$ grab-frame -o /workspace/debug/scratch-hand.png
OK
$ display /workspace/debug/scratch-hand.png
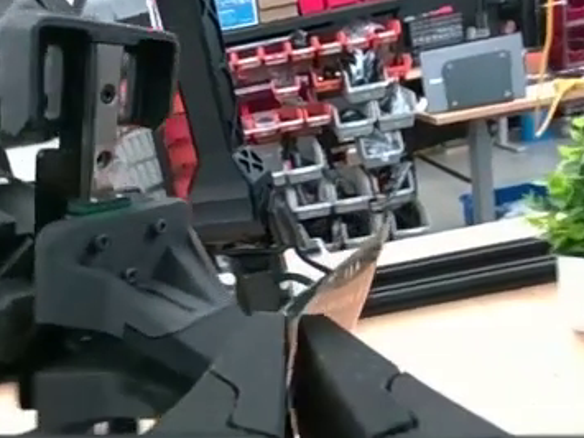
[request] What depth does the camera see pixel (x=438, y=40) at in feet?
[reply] 11.3ft.
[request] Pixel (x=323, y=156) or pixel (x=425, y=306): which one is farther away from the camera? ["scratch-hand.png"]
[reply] Pixel (x=323, y=156).
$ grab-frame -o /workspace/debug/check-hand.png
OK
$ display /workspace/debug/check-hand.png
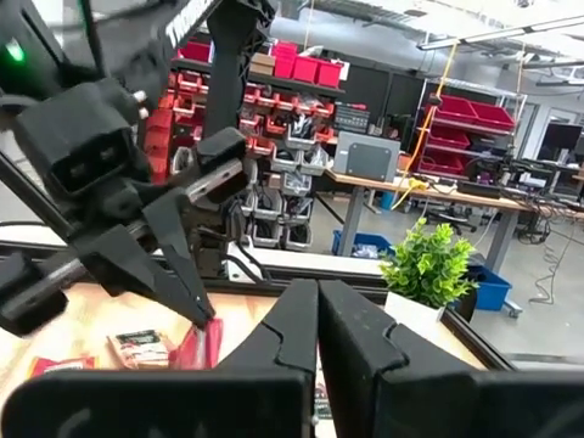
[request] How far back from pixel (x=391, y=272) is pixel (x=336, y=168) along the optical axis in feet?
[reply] 5.6ft.
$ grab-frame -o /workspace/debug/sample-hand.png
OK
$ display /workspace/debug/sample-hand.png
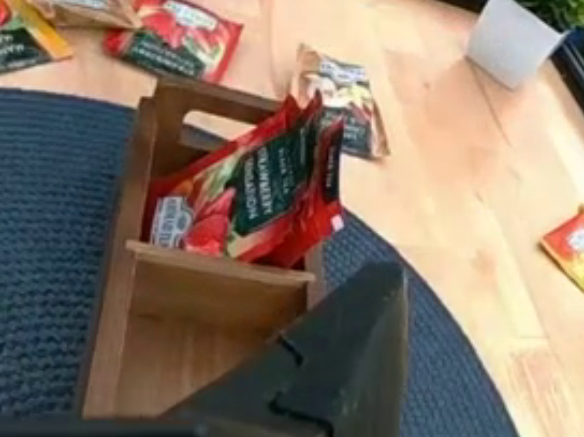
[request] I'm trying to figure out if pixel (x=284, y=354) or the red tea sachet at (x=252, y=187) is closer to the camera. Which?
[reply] Pixel (x=284, y=354).
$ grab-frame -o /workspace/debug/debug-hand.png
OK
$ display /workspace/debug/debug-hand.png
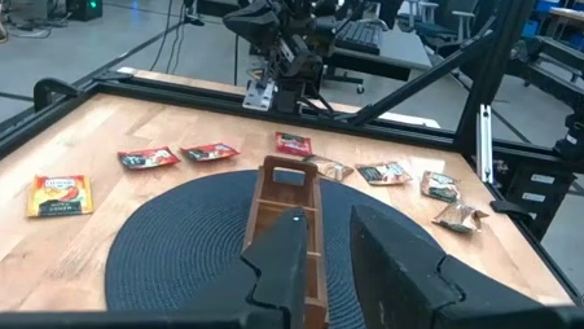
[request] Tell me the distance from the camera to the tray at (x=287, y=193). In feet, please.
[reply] 1.8ft.
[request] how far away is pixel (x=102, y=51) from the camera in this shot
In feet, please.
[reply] 12.1ft.
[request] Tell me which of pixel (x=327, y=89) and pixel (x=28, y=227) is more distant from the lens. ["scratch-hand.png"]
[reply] Pixel (x=327, y=89).
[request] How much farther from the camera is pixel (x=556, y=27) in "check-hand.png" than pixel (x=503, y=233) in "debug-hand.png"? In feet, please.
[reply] 11.8ft.
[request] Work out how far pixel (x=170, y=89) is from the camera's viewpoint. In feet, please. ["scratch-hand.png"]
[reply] 0.6ft.
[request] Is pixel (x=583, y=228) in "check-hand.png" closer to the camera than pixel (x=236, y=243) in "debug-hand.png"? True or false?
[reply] False.
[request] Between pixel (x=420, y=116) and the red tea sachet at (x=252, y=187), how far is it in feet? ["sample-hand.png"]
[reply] 0.7ft.
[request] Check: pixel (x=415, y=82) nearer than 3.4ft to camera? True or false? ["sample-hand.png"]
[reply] True.
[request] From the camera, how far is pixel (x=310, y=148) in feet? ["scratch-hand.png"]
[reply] 6.7ft.
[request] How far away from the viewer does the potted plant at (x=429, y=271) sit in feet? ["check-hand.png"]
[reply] 1.6ft.
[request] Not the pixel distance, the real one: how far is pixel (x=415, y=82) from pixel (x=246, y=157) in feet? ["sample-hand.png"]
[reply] 0.8ft.
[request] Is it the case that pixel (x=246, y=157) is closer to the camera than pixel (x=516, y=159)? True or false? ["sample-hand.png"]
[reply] True.
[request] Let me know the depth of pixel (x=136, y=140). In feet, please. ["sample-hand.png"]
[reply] 0.9ft.
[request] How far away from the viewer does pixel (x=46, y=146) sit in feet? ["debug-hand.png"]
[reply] 1.9ft.
